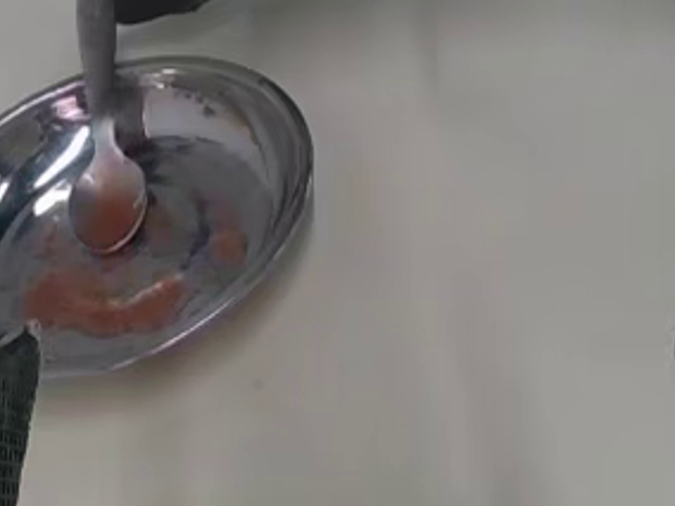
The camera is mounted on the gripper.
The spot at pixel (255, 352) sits 0.27 meters from the camera.
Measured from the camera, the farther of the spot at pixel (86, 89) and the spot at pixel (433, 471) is the spot at pixel (86, 89).
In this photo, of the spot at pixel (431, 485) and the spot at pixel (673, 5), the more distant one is the spot at pixel (673, 5).
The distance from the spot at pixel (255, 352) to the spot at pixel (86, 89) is 0.13 meters.
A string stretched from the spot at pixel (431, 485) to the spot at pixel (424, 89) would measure 0.15 meters.
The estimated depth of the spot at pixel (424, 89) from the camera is 0.33 meters.
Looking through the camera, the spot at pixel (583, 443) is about 0.23 meters away.
